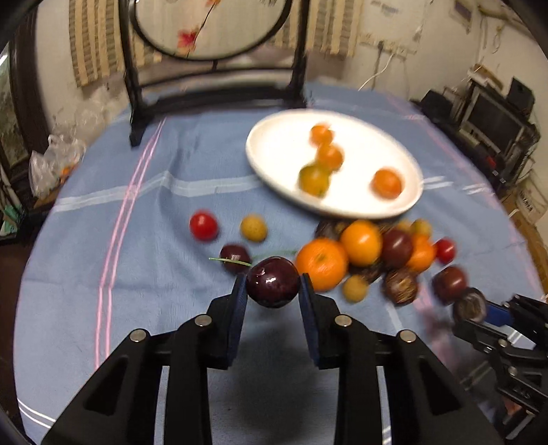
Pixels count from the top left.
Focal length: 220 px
distance from camera to point (144,86) - 31 centimetres
point (164,151) distance to camera - 30 centimetres
depth to point (435,150) - 39 centimetres
point (449,211) distance to camera - 27 centimetres
distance camera to point (176,289) - 18 centimetres
camera depth of point (91,162) - 28 centimetres
point (396,324) observed depth - 16 centimetres
distance between point (449,211) and point (176,289) - 40 centimetres
